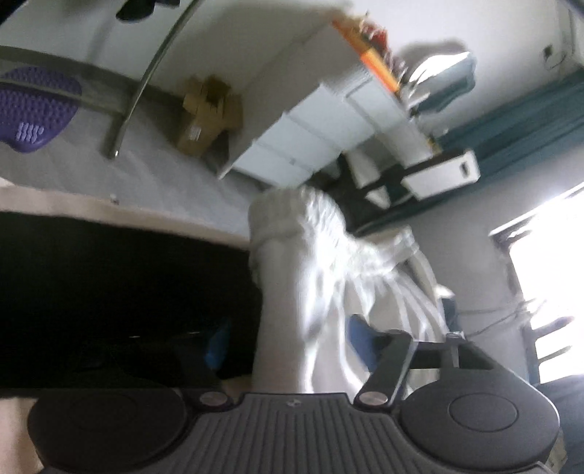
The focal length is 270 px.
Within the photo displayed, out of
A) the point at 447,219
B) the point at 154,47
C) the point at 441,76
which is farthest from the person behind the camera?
the point at 447,219

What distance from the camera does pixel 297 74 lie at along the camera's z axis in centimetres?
94.4

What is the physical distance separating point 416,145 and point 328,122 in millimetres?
503

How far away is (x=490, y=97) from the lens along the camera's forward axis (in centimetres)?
135.8

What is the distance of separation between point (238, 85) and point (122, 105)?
57.3 cm

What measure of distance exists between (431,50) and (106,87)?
1640 mm

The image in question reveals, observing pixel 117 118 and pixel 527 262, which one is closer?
pixel 117 118

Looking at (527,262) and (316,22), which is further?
(527,262)

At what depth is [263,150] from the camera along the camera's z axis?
107.9 centimetres

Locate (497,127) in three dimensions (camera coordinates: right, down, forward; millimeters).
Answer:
(1477, -826, 1423)

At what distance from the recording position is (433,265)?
1691 mm

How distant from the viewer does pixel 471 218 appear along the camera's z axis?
5.236 feet

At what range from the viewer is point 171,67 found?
99.3 centimetres

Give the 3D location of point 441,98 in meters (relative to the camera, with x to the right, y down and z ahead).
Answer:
(0.924, -0.884, 1.345)

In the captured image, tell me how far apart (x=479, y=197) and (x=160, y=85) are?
6.804 ft

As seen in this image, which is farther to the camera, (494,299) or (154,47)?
(494,299)

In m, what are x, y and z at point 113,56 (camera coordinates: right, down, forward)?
(-0.816, -0.846, 0.825)

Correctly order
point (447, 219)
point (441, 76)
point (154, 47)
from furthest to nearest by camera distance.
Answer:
1. point (447, 219)
2. point (441, 76)
3. point (154, 47)

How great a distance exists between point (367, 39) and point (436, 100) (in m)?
0.774

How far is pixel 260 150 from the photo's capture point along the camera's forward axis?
3.516ft

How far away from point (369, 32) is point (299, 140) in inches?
23.63

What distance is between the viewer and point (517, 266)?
140.0cm

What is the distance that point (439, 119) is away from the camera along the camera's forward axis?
5.162 ft
